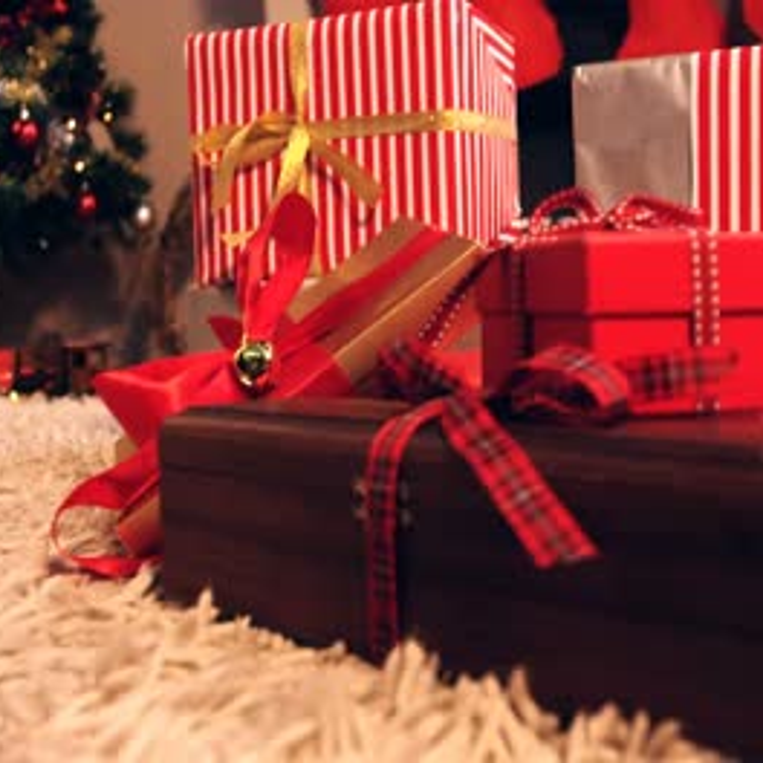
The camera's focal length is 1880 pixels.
Q: How far does the camera sit from the gift box lid? A rough figure will do. Spell it out.
A: eight hundred forty-five millimetres
